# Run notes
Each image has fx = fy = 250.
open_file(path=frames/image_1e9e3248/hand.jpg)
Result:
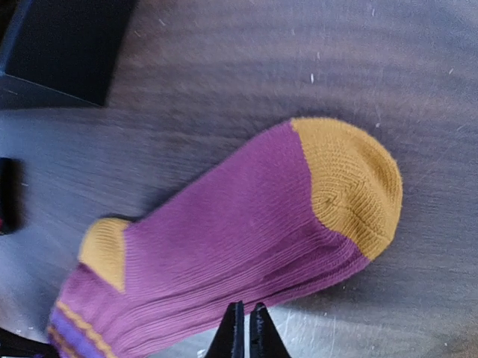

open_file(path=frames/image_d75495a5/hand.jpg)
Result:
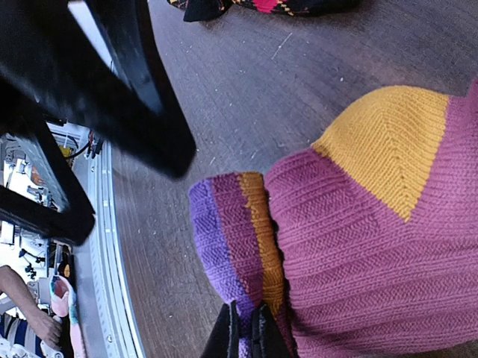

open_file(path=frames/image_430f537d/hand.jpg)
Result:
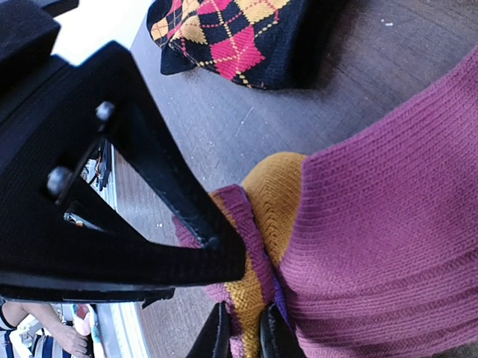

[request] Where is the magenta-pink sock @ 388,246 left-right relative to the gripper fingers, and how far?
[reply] Roughly 39 mm to the right for the magenta-pink sock @ 388,246.
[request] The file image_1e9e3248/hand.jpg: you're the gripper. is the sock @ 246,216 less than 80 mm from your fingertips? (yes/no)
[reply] Yes.
